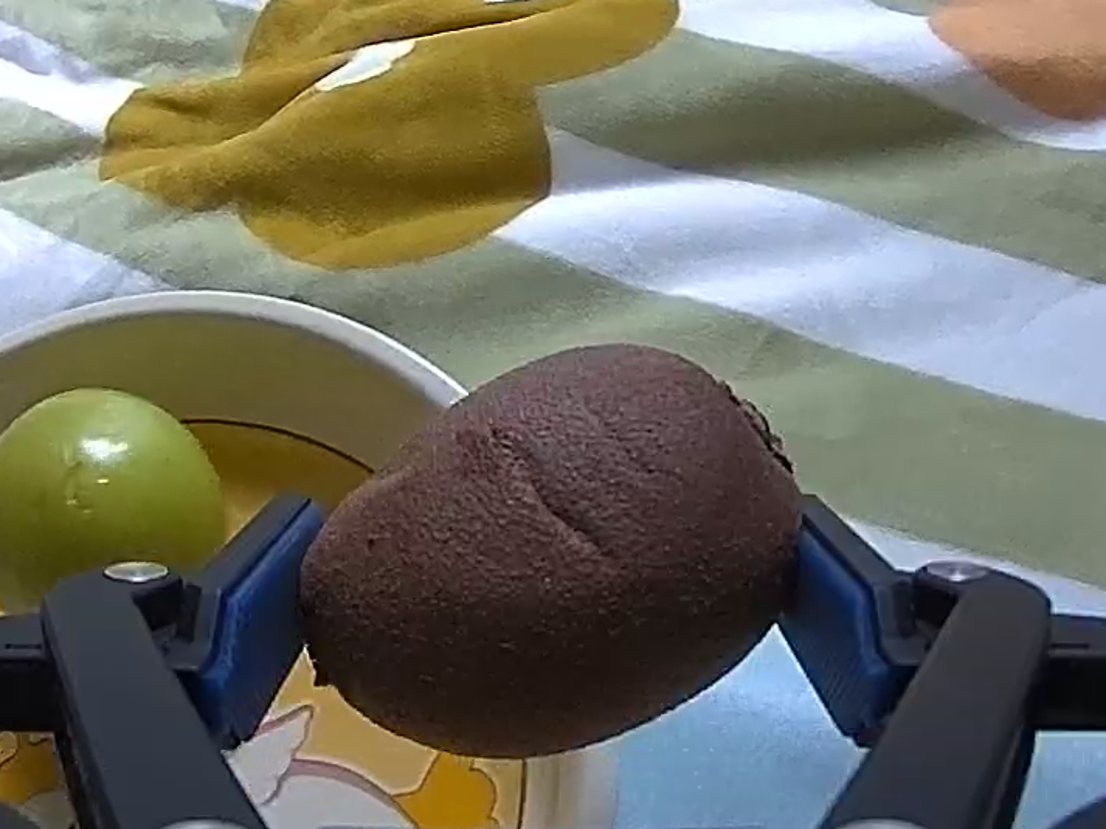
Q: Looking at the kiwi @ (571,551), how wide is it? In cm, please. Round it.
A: Approximately 6 cm.
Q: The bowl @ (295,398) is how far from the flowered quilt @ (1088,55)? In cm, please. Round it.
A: Just about 45 cm.
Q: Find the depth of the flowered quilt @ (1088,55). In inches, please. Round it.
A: 21 in or so.
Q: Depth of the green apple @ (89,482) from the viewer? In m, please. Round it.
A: About 0.21 m.
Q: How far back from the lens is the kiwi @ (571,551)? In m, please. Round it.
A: Looks like 0.12 m.
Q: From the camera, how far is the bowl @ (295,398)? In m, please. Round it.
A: Close to 0.25 m.
